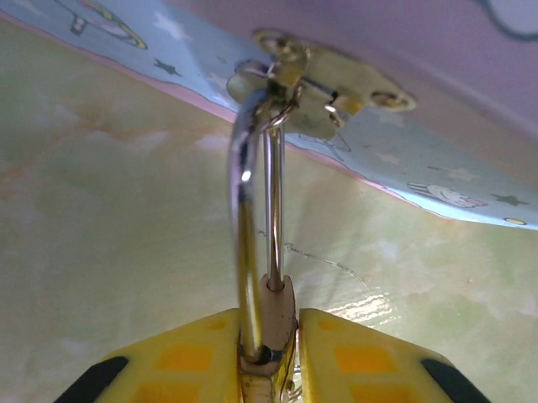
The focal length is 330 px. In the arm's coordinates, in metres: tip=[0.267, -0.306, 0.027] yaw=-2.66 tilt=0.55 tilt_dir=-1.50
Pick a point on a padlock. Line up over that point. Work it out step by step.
Padlock: at (271, 323)
Spot straight below the gripper: (272, 304)
Error right in the picture ≈ -0.004 m
Error up in the picture ≈ 0.002 m
Picture right, in the arm's axes = (cos(yaw), sin(yaw)) = (cos(-2.66), sin(-2.66)) = (-0.886, -0.463)
Picture up, in the arm's axes = (-sin(yaw), cos(yaw)) = (0.463, -0.886)
Move = error right · picture right + error up · picture up = -0.004 · (-0.886, -0.463) + 0.002 · (0.463, -0.886) = (0.004, 0.000) m
Goal = tip + move = (0.267, -0.306) + (0.004, 0.000) = (0.271, -0.306) m
Length of the move = √(0.004² + 0.000²) = 0.004 m
Lined up to begin with (within 0.02 m)? 0.004 < 0.02, so yes
